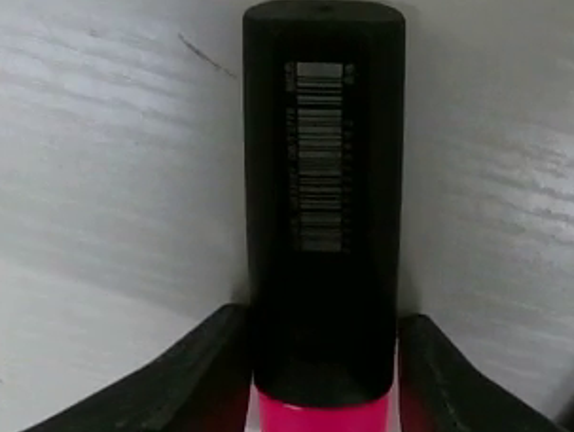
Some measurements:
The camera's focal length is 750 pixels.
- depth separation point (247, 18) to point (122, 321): 4 cm
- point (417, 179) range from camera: 13 cm
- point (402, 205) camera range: 13 cm
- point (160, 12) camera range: 12 cm
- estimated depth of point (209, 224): 14 cm
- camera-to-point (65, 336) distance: 16 cm
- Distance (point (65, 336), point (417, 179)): 8 cm
